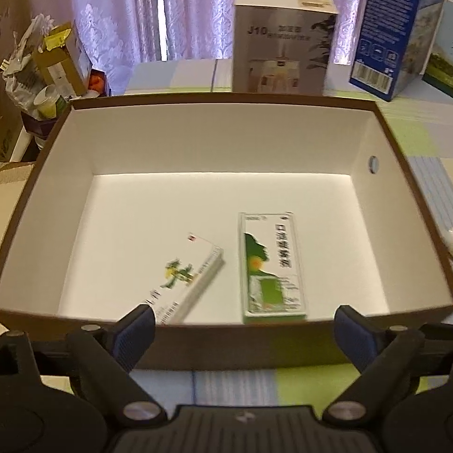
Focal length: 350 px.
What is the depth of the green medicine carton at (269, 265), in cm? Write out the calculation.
Real size ≈ 4.6 cm
Edge pixels: (245, 267), (298, 264)
Size in pixels = √((298 − 245)² + (267 − 264)²) = 53 px
Depth = focal length × real size / size in pixels = 350 × 4.6 / 53 = 30.4 cm
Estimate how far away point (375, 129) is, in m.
0.333
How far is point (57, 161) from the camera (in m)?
0.293
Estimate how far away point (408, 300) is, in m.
0.274
